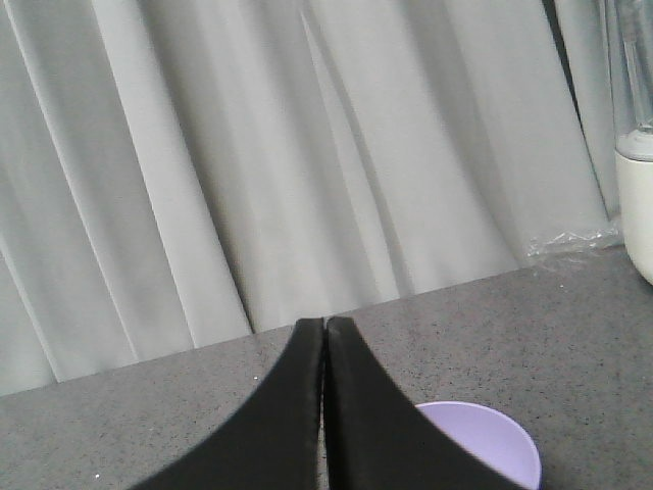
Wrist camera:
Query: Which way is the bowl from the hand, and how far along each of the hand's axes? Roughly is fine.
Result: Right 5 inches, down 9 inches, forward 8 inches.
